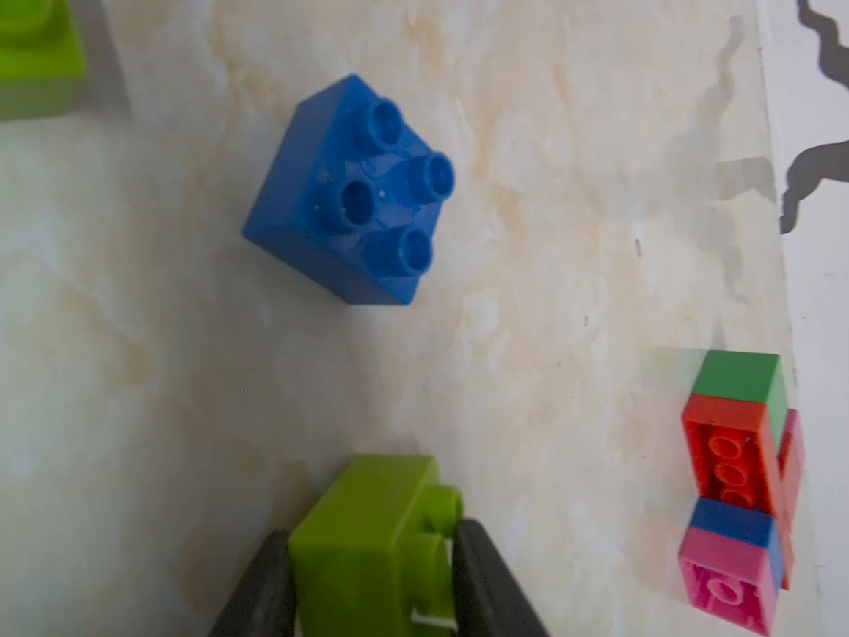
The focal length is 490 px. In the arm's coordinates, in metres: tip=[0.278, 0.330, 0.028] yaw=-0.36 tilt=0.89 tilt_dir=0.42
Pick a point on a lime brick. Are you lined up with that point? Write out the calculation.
Lime brick: at (373, 575)
Where the gripper would land if lowered straight down: (377, 555)
Error right in the image ≈ -0.011 m
Error up in the image ≈ 0.002 m
Image right, in the arm's axes = (cos(yaw), sin(yaw)) = (cos(-0.36), sin(-0.36)) = (0.936, -0.352)
Image up, in the arm's axes = (-sin(yaw), cos(yaw)) = (0.352, 0.936)
Move = error right * image right + error up * image up = -0.011 * (0.936, -0.352) + 0.002 * (0.352, 0.936) = (-0.010, 0.006) m
Target = tip + move = (0.278, 0.330) + (-0.010, 0.006) = (0.268, 0.336) m
Length of the move = sqrt((-0.010)^2 + 0.006^2) = 0.012 m
Lined up (within 0.02 m)? 0.012 < 0.02, so yes
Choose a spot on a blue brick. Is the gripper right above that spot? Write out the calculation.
Blue brick: at (351, 194)
Where the gripper would land if lowered straight down: (377, 555)
Error right in the image ≈ -0.012 m
Error up in the image ≈ 0.063 m
Image right, in the arm's axes = (cos(yaw), sin(yaw)) = (cos(-0.36), sin(-0.36)) = (0.936, -0.352)
Image up, in the arm's axes = (-sin(yaw), cos(yaw)) = (0.352, 0.936)
Move = error right * image right + error up * image up = -0.012 * (0.936, -0.352) + 0.063 * (0.352, 0.936) = (0.011, 0.063) m
Target = tip + move = (0.278, 0.330) + (0.011, 0.063) = (0.289, 0.393) m
Length of the move = sqrt(0.011^2 + 0.063^2) = 0.064 m
Lined up (within 0.02 m)? 0.064 >= 0.02, so no
